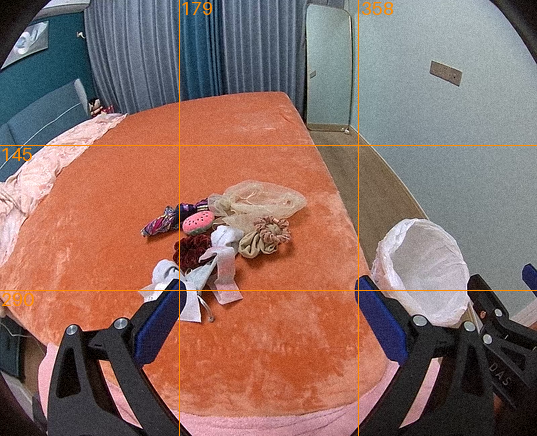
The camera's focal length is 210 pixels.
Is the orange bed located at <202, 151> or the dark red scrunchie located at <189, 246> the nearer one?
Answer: the dark red scrunchie
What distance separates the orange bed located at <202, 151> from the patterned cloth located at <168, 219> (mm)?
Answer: 376 mm
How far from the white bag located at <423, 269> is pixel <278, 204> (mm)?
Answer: 420 mm
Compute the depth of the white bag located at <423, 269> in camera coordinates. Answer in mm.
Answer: 422 mm
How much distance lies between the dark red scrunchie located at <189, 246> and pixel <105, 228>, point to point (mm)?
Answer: 307 mm
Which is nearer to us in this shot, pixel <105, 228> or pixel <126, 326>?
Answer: pixel <126, 326>
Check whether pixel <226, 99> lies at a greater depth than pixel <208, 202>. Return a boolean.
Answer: true
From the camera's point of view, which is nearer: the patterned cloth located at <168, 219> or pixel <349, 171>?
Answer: the patterned cloth located at <168, 219>
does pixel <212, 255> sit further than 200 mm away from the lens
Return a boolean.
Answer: true
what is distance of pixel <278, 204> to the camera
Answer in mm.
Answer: 414 mm
